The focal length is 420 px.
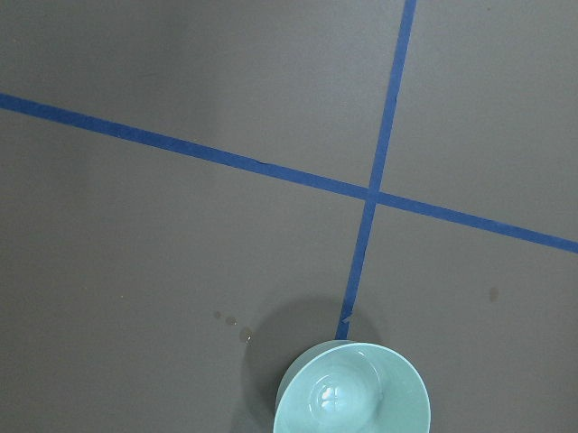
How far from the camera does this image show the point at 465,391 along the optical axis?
0.37 meters

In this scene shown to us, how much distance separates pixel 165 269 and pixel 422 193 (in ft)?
0.71

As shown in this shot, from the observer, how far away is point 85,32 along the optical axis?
0.29 meters

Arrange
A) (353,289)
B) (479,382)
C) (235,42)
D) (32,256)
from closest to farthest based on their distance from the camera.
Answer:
(32,256) < (235,42) < (353,289) < (479,382)

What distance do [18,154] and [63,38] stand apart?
87 mm

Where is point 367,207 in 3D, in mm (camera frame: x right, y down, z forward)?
(64, -9, 342)

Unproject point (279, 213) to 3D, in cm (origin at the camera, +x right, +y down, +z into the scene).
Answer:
(-0.7, -0.4, 32.7)

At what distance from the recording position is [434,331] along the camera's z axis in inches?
14.13

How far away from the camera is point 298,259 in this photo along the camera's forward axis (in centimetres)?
33.1

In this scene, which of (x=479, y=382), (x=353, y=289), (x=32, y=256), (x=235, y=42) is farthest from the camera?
(x=479, y=382)

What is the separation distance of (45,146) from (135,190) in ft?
0.22

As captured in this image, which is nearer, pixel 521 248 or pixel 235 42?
pixel 235 42

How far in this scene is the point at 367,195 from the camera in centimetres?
34.2

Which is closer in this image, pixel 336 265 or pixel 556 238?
pixel 336 265

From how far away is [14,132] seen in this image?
286 millimetres

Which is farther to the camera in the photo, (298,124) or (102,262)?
(298,124)

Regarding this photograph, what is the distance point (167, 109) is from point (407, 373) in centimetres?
26.3

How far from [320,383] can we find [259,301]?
3.26 inches

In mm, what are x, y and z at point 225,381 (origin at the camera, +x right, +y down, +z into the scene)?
(-49, 125, 322)

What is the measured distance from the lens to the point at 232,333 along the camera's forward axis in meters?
0.32

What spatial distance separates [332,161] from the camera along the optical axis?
13.17 inches

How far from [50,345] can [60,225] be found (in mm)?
85

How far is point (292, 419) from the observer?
0.33 metres
